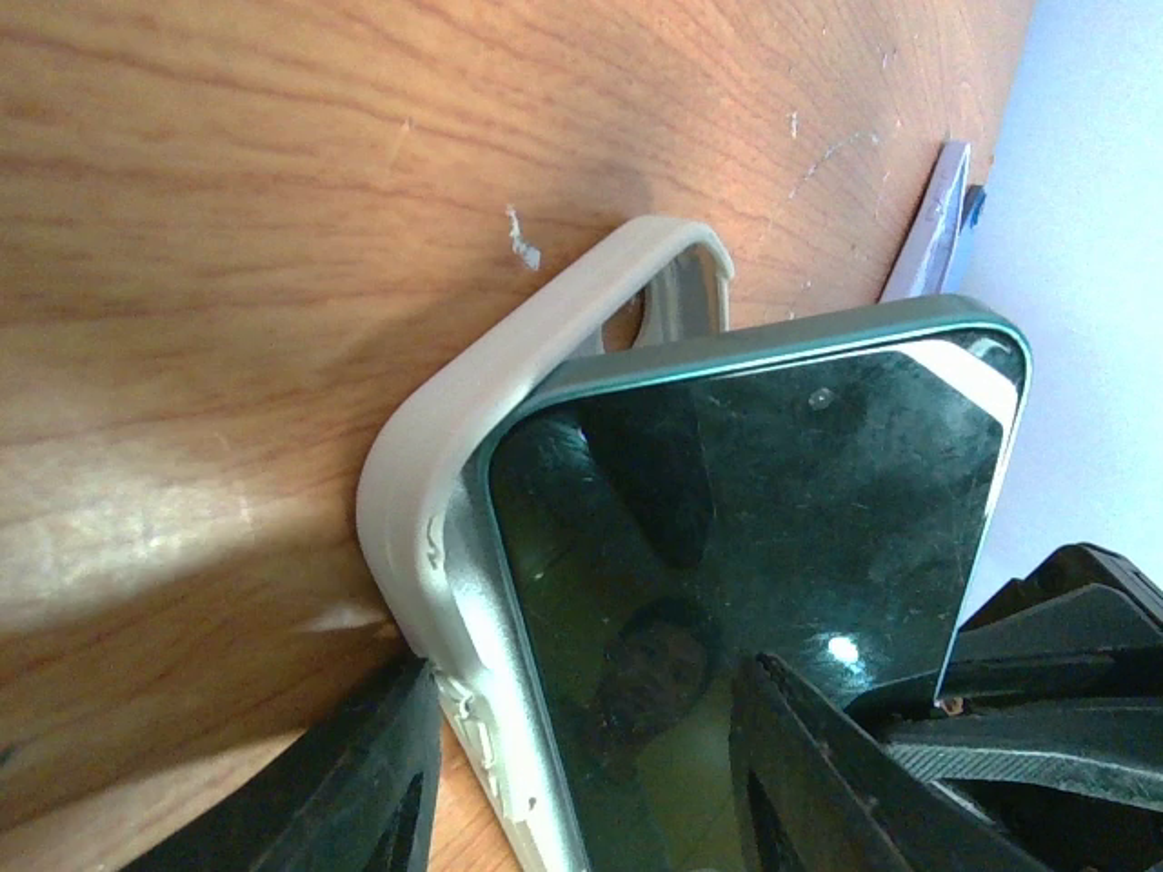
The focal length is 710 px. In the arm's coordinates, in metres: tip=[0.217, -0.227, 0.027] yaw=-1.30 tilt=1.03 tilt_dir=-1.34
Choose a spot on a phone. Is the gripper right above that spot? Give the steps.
Phone: at (713, 500)
Spot straight below the gripper: (560, 687)
Offset right in the picture ≈ 0.016 m
Offset up in the picture ≈ 0.026 m
Picture right, in the arm's axes = (cos(yaw), sin(yaw)) = (cos(-1.30), sin(-1.30)) = (0.267, -0.964)
Picture up, in the arm's axes = (-sin(yaw), cos(yaw)) = (0.964, 0.267)
Move = offset right * picture right + offset up * picture up = 0.016 * (0.267, -0.964) + 0.026 * (0.964, 0.267) = (0.029, -0.008) m
Target = tip + move = (0.217, -0.227) + (0.029, -0.008) = (0.246, -0.235) m
Length of the move = sqrt(0.029^2 + (-0.008)^2) = 0.030 m
Lined up (within 0.02 m)? 0.030 >= 0.02, so no
